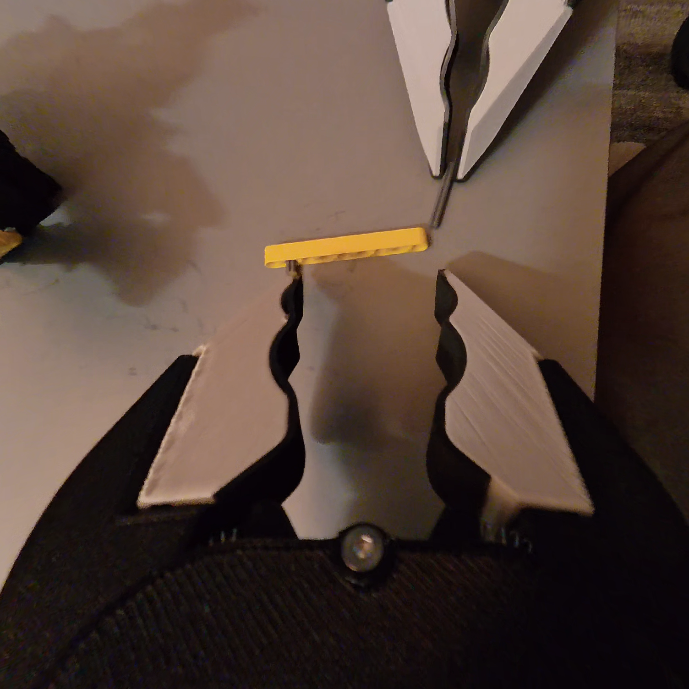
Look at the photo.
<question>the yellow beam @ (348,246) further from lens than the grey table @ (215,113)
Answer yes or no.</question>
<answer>no</answer>
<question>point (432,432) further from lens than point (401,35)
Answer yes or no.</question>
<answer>no</answer>
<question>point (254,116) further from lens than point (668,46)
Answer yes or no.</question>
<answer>no</answer>
